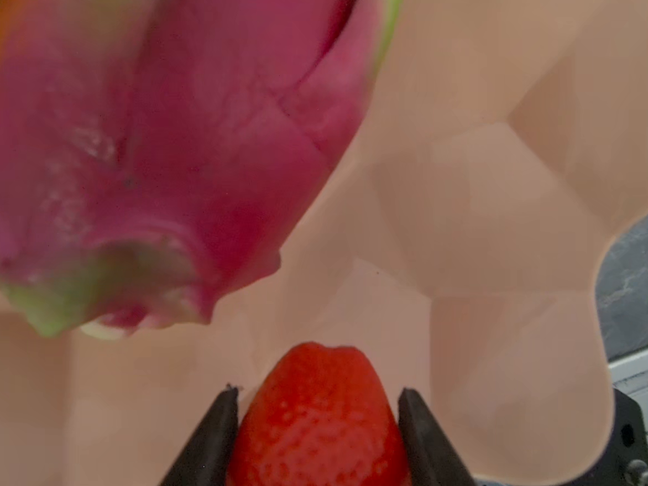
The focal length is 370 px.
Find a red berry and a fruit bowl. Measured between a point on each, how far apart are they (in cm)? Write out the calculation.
Red berry: pixel (319, 470), depth ~ 7.1 cm
Fruit bowl: pixel (559, 102), depth ~ 12.0 cm
Difference across the image ~ 11.0 cm
Depth difference = 12.0 - 7.1 = 4.9 cm
Distance = sqrt(difference across the image**2 + depth difference**2) = sqrt(11.0**2 + 4.9**2) = 12.0 cm
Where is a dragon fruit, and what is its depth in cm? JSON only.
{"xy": [157, 90], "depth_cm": 6.1}
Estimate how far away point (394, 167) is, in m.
0.144
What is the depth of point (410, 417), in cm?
8.1
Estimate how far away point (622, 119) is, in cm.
10.9
